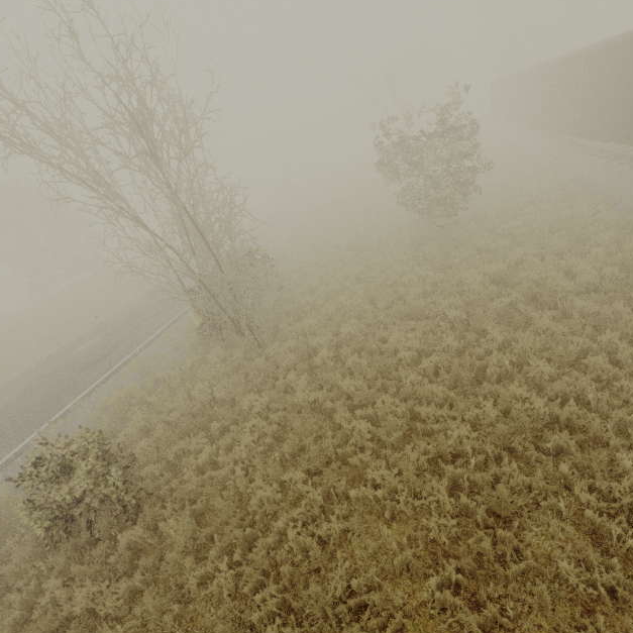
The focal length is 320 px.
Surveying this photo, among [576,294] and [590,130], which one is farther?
[590,130]

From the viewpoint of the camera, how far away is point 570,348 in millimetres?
7002

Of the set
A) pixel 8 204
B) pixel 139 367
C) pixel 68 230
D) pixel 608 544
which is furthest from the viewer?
pixel 68 230

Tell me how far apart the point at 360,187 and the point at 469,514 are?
106 ft

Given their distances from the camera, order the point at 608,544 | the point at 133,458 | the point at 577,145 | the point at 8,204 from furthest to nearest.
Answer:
1. the point at 8,204
2. the point at 577,145
3. the point at 133,458
4. the point at 608,544

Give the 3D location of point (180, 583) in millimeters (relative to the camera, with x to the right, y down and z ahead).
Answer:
(-2203, 4312, 5224)

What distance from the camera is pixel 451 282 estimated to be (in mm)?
10956

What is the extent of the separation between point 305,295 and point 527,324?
8145 millimetres

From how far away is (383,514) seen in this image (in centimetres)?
552

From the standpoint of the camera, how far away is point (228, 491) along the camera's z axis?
261 inches

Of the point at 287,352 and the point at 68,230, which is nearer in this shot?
the point at 287,352

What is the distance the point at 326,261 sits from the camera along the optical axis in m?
17.0

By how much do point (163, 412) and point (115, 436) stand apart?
1.39m

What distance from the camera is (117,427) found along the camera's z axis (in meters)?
9.83

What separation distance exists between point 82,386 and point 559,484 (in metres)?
15.0

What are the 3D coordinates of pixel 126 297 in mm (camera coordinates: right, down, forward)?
(-14156, -1433, 24046)

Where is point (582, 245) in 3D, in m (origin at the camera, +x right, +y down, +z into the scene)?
(8.30, -2.21, 10.13)

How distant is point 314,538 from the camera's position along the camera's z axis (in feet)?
17.2

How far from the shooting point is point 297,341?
10.8m

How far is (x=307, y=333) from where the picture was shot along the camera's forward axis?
10648mm

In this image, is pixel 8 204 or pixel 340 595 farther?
pixel 8 204

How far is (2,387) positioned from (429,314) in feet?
63.2
